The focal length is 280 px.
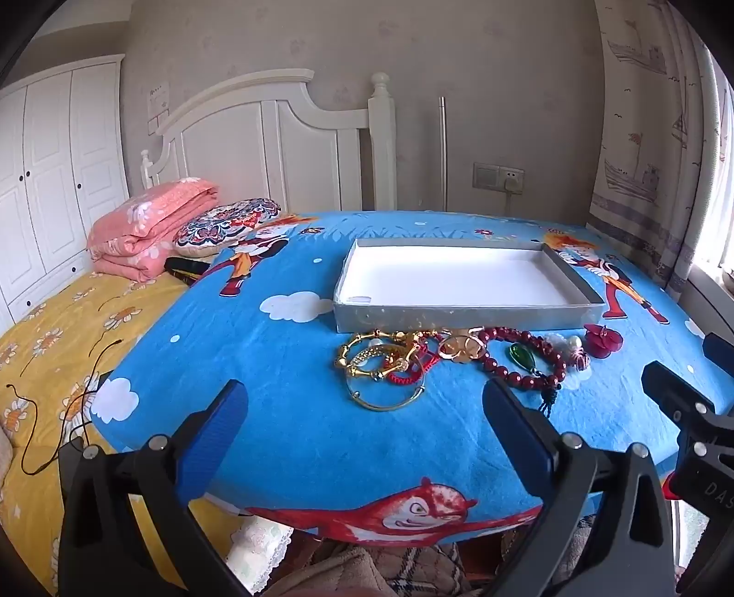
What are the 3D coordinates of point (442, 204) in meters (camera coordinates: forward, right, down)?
(0.932, 0.263, -0.328)

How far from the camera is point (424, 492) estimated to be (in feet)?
0.454

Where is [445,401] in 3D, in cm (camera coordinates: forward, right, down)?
(19.8, 5.9, 7.7)

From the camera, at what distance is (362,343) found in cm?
25.6

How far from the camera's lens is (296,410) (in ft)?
0.648

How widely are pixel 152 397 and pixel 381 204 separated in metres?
0.894

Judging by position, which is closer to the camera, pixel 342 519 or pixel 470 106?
pixel 342 519

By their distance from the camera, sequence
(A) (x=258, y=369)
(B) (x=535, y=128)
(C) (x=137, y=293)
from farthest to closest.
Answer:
(C) (x=137, y=293) → (B) (x=535, y=128) → (A) (x=258, y=369)

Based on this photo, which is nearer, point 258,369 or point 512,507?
point 512,507

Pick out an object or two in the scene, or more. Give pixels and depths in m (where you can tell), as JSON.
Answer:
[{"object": "folded pink quilt", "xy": [150, 230], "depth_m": 0.823}, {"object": "yellow sheet", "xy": [49, 350]}, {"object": "shallow grey box", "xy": [464, 316], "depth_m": 0.250}, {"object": "blue cloth", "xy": [284, 414], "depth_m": 0.194}, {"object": "patterned cushion", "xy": [229, 225], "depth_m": 0.725}, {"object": "dark red bead bracelet", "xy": [524, 363]}]

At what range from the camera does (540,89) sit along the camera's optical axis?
0.606 meters

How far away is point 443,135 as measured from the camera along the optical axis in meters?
0.745

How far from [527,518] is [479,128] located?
986 mm

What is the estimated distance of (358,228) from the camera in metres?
0.535

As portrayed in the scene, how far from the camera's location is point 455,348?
23.8 centimetres

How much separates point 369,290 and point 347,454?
0.657ft

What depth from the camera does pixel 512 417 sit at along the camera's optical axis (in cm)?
8.1

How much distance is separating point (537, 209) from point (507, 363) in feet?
2.768
